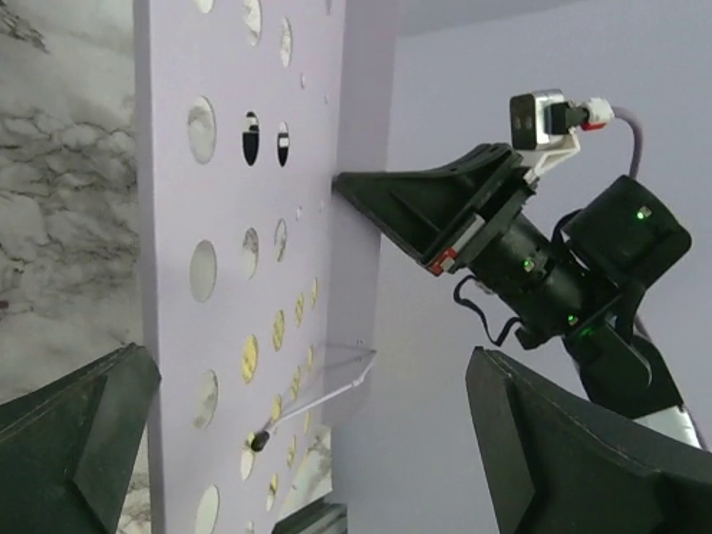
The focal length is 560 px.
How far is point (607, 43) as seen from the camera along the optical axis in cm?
85.1

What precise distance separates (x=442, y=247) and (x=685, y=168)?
1.881 ft

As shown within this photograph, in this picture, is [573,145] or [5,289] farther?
[573,145]

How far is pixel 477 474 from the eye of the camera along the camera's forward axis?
2.579ft

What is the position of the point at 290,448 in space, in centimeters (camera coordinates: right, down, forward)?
(-3.7, 10.4, 31.7)

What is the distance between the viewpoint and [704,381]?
72.8 centimetres

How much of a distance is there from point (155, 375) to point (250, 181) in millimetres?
93

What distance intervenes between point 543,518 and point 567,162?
2.645 feet

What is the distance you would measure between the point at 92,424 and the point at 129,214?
351 millimetres

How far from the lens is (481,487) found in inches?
30.75

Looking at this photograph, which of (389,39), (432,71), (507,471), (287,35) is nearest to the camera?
(507,471)

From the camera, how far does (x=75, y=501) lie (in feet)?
0.34

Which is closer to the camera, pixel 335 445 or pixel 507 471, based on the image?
pixel 507 471

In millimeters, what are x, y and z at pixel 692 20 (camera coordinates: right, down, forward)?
(476, -348, 823)

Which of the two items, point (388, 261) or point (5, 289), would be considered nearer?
point (5, 289)

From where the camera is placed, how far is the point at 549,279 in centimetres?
40.4

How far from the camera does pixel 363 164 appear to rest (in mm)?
397

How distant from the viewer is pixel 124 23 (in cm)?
44.3

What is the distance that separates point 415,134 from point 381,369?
37.6cm

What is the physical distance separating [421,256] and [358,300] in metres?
0.06

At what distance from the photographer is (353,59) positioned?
0.39 m

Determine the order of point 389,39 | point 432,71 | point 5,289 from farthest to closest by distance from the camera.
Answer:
point 432,71, point 389,39, point 5,289

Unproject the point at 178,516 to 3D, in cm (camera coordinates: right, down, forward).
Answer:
(-5.4, 7.6, 16.7)
